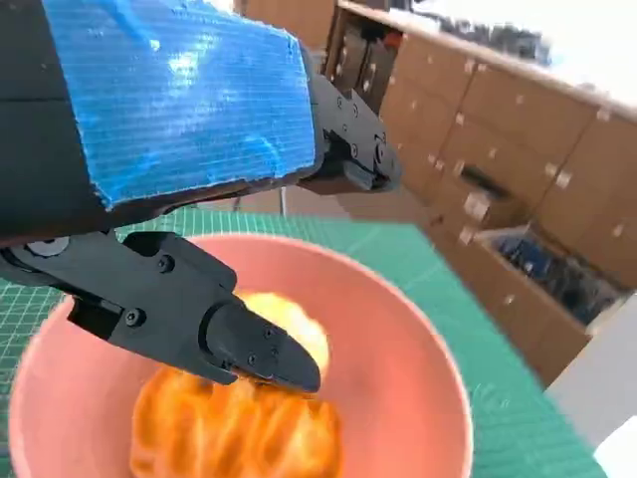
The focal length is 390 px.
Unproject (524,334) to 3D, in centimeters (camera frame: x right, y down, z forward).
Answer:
(73.9, 33.1, 138.5)

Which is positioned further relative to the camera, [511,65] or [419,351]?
[511,65]

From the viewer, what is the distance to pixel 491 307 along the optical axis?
1.504 meters

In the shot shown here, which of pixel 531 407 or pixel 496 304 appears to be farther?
pixel 496 304

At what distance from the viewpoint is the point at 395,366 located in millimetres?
234

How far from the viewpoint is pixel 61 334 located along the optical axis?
167mm

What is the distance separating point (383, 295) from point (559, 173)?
1.622m

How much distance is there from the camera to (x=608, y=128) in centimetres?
139.8

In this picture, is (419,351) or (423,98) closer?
(419,351)

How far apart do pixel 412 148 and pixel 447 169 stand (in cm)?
29.6

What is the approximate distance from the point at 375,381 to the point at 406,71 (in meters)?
2.318

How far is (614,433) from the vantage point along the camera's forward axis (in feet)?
2.809

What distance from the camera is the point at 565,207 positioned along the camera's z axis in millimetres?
1532

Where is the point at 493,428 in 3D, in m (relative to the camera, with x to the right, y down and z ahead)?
(0.137, 0.146, 0.301)

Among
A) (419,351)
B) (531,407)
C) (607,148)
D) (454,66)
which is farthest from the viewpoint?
(454,66)

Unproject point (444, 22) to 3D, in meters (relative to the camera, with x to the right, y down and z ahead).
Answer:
(0.733, -1.261, 2.228)

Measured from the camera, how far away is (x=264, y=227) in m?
0.466

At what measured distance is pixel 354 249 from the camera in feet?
1.560

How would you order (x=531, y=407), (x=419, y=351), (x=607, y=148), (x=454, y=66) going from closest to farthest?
(x=419, y=351)
(x=531, y=407)
(x=607, y=148)
(x=454, y=66)

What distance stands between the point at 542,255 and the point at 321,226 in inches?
54.31

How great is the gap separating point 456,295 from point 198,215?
1.020ft

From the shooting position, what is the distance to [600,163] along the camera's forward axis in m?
1.420

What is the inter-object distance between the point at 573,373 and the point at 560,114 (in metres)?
1.073
